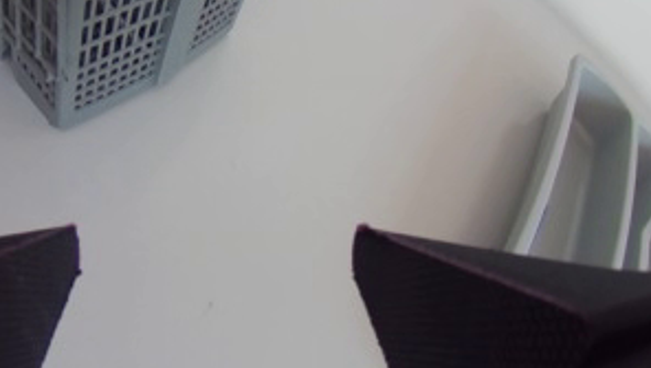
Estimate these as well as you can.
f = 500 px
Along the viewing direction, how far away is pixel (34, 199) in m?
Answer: 0.211 m
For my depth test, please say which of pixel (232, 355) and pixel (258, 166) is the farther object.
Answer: pixel (258, 166)
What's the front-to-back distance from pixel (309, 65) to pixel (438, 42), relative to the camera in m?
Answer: 0.091 m
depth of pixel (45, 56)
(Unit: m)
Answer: 0.193 m
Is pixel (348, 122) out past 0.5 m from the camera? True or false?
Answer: false
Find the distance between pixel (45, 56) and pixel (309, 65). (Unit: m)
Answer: 0.189 m
